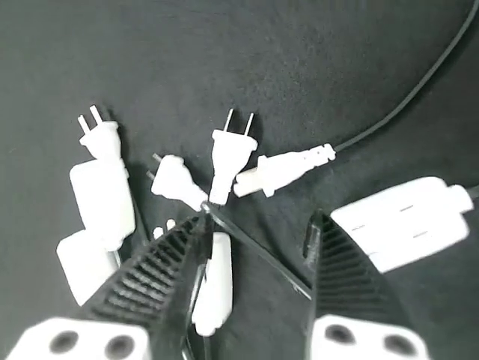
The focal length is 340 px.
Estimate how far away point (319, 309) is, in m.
0.08
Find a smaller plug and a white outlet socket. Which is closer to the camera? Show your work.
Smaller plug: at (176, 180), depth ~ 19.4 cm
White outlet socket: at (408, 222), depth ~ 14.0 cm
Depths: 14.0 < 19.4
Answer: white outlet socket
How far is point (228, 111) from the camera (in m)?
0.19
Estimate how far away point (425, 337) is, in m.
0.16
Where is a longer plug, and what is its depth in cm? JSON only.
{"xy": [99, 140], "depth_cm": 22.1}
